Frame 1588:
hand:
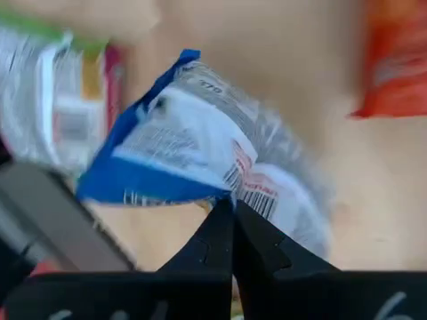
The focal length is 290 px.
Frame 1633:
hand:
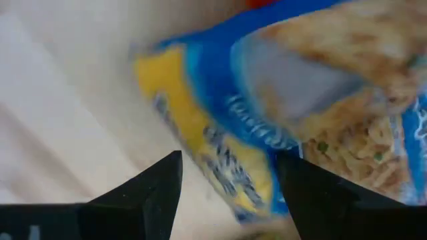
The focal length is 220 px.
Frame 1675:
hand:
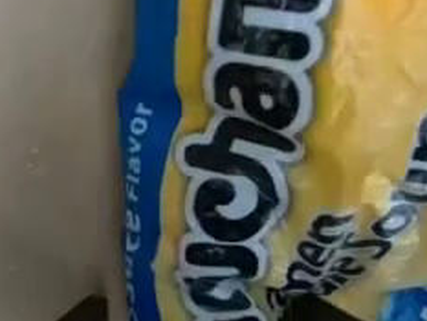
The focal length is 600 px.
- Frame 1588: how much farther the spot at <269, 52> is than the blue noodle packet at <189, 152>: 9.1cm.
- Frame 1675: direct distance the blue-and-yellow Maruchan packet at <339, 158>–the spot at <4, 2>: 5.1cm.
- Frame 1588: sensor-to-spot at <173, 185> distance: 9.6cm.
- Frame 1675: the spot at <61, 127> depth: 9.1cm.
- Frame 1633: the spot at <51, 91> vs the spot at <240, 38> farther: The spot at <51, 91>.
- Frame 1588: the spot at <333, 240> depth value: 26.2cm.
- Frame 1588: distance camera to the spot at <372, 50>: 16.4cm.
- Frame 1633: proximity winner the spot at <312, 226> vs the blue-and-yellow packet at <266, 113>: The spot at <312, 226>.
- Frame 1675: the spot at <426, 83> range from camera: 8.5cm.
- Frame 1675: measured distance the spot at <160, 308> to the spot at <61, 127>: 3.2cm.
